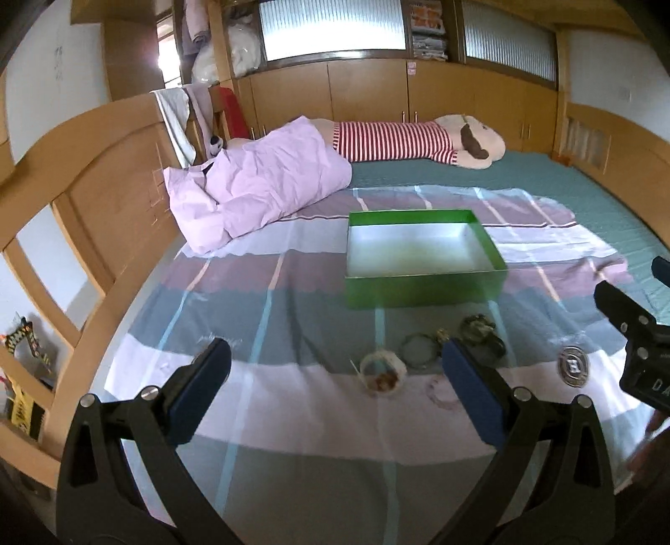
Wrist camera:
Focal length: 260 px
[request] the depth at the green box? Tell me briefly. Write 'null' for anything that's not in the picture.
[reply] 0.386 m or so.
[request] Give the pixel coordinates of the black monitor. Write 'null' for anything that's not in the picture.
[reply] null
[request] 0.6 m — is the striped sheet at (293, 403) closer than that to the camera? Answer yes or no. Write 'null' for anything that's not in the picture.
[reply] Yes
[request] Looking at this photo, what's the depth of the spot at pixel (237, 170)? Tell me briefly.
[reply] Roughly 0.643 m from the viewpoint.
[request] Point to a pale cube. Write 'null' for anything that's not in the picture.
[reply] null
